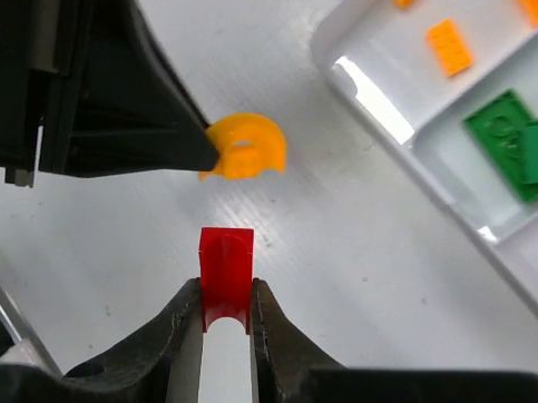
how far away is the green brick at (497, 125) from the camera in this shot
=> 265 millimetres
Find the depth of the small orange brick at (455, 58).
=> 271 millimetres
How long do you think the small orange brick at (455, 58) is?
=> 32 millimetres
